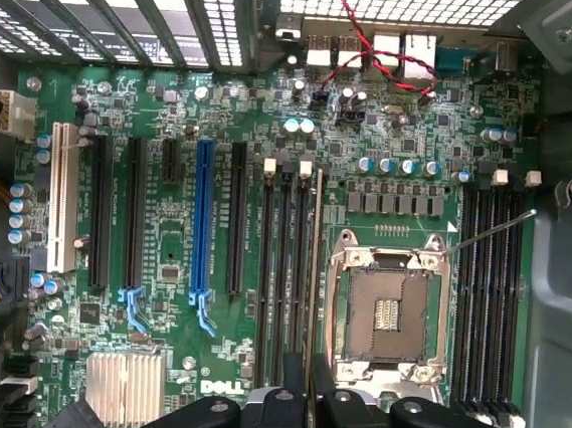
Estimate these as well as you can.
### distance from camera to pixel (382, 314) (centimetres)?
24.9 centimetres

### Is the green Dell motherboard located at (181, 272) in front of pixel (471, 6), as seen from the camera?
no

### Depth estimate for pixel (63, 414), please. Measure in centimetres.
19.0 centimetres

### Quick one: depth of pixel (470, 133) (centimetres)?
25.2 centimetres

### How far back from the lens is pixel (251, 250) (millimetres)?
245 millimetres

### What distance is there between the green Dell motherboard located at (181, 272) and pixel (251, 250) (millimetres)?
45 millimetres

